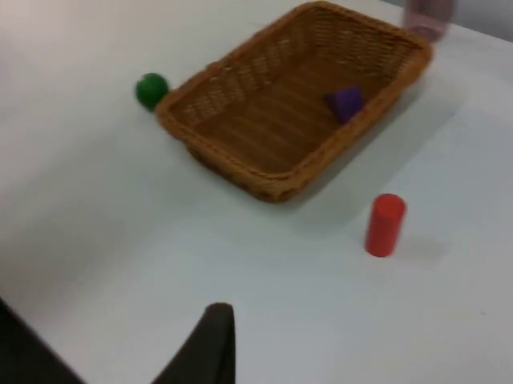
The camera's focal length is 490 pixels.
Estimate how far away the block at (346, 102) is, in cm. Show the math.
Real size ≈ 3.7 cm
Endpoints: (332, 111), (361, 93)
Size in the image = √((361 − 332)² + (111 − 93)²) = 34 px
Depth = focal length × real size ÷ size in the image = 490 × 3.7 ÷ 34 = 53.3 cm
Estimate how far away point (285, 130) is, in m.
0.574
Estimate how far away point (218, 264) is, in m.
0.459
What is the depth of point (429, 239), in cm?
47.2
